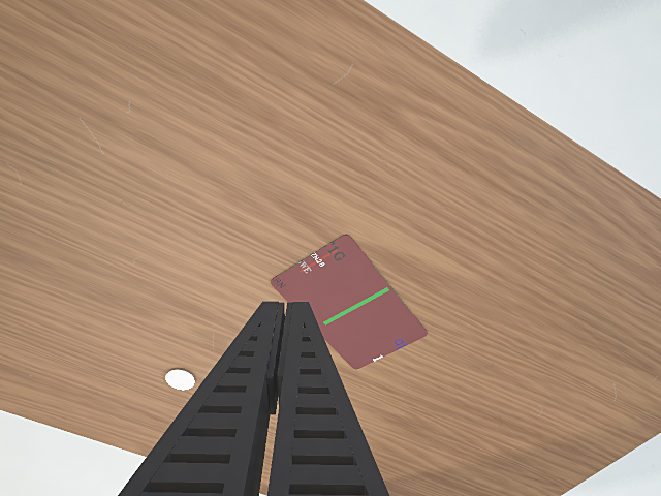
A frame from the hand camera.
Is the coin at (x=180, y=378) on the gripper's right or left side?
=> left
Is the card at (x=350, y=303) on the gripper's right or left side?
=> right
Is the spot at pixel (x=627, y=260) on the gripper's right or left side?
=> right
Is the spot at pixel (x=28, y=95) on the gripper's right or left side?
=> left
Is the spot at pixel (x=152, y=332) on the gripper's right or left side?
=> left
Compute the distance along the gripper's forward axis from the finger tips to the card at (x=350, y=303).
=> about 10.8 cm
